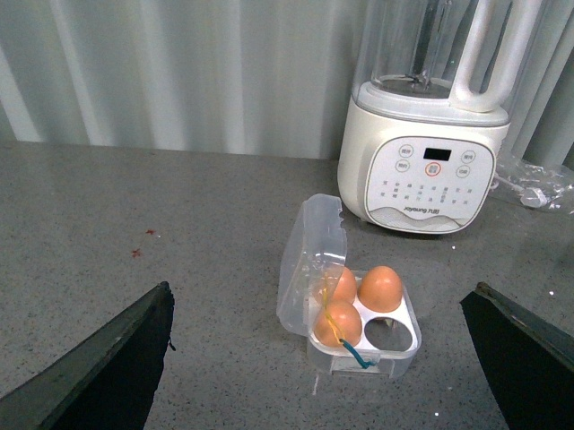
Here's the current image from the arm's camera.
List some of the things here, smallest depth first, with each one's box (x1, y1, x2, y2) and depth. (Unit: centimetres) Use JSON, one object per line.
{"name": "clear plastic egg carton", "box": [277, 194, 422, 378], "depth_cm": 24.1}
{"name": "brown egg", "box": [314, 300, 362, 348], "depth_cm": 30.1}
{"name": "brown egg", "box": [358, 266, 403, 313], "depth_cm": 34.0}
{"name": "brown egg", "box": [332, 267, 357, 304], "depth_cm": 34.5}
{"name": "white blender", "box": [338, 0, 542, 234], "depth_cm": 42.1}
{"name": "clear plastic bag", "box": [490, 152, 574, 215], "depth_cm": 63.5}

